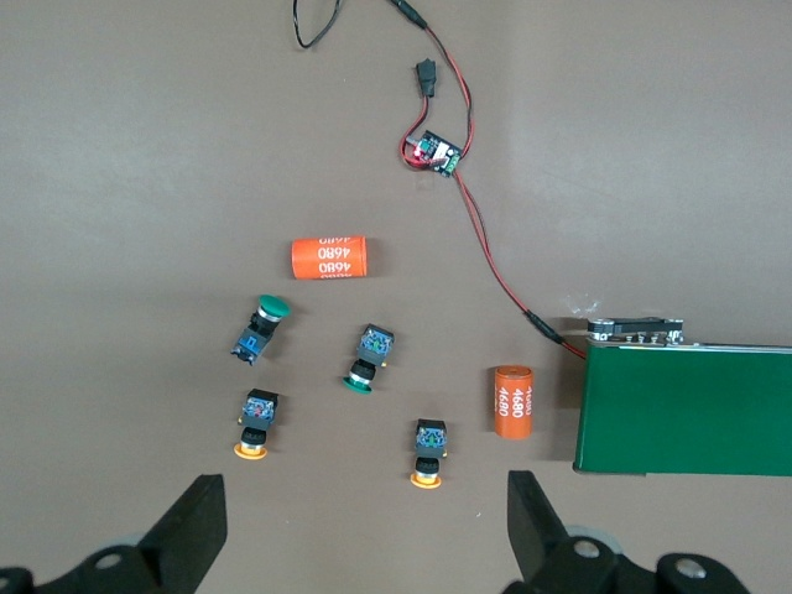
Prompt: The orange can seen at (326,256): how long? Answer in a sentence.
Response: I make the orange can seen at (326,256) about 0.081 metres.

Prompt: Ignore everything else; how wide is the orange can seen at (326,256)? Tell me briefly.
Response: Probably around 0.044 metres.

Prompt: Tell me the distance between the camera and the orange can seen at (326,256). Answer in a sentence.
Response: It's 0.532 metres away.

